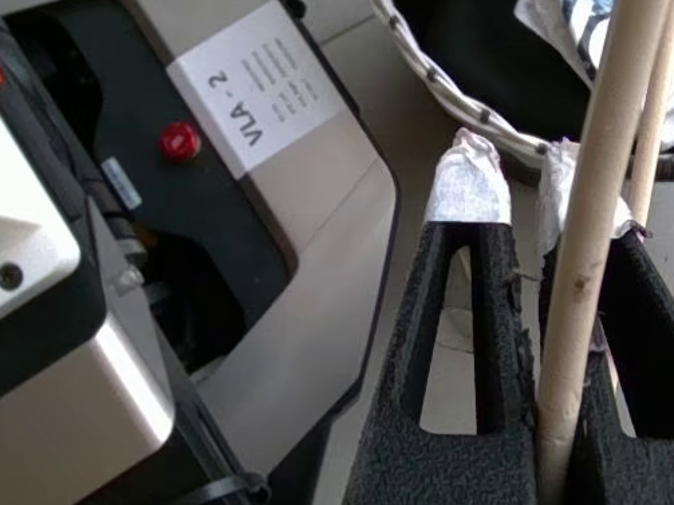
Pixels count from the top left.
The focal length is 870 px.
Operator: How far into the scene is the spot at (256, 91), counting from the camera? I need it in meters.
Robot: 0.650 meters
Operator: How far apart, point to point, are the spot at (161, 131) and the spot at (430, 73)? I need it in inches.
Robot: 8.4 inches
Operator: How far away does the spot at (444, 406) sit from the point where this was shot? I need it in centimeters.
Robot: 85.2 centimeters
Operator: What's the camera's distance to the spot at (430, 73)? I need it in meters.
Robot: 0.553 meters
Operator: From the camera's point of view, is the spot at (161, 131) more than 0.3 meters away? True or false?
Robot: true
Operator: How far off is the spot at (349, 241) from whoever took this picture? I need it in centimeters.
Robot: 64.1 centimeters
